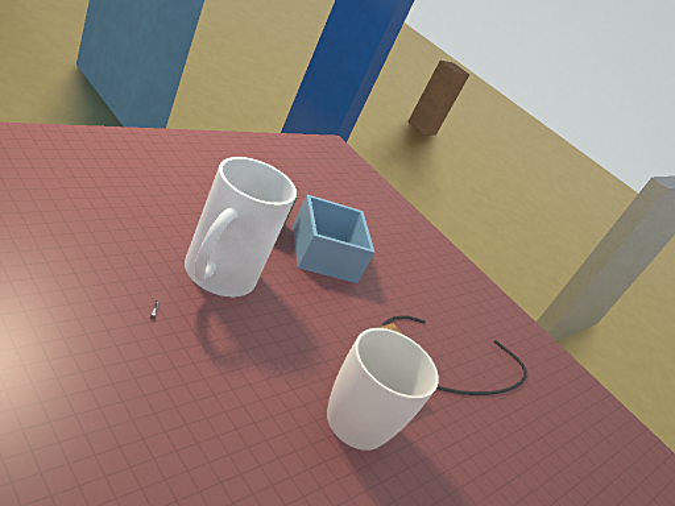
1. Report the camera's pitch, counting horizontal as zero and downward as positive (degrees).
31
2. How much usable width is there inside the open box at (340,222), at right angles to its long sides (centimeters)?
6.1
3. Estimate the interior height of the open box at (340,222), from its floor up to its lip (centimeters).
4.0
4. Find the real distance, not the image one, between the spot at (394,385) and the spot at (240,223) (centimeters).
18.8
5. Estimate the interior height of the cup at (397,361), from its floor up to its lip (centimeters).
7.2
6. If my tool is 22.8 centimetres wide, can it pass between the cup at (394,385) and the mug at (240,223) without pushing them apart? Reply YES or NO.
NO
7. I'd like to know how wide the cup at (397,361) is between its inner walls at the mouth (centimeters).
6.6
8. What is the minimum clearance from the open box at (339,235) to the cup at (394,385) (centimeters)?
15.7
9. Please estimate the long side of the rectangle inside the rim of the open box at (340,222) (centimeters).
7.1
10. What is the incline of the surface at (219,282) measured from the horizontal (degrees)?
89
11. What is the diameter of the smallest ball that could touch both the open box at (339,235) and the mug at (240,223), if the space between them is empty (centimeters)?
5.5
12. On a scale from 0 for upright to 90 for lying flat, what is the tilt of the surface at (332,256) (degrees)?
0
